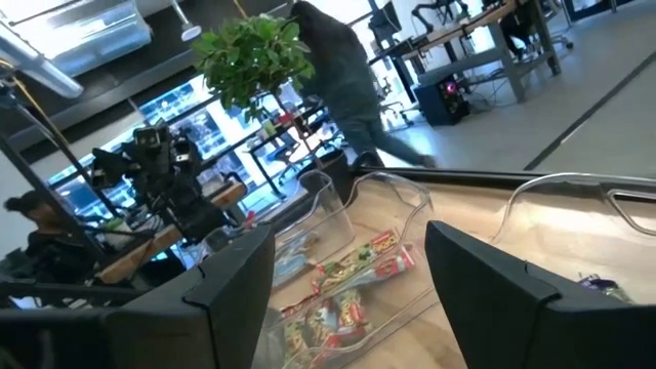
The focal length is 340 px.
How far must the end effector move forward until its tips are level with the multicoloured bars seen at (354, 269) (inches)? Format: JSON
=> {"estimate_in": 10.5}
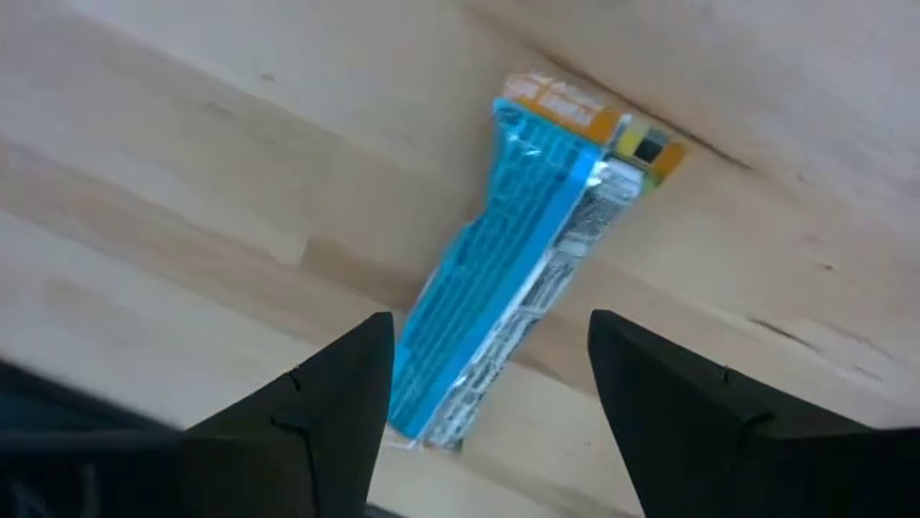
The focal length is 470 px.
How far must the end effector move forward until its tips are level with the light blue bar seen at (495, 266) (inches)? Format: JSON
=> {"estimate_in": 1.1}
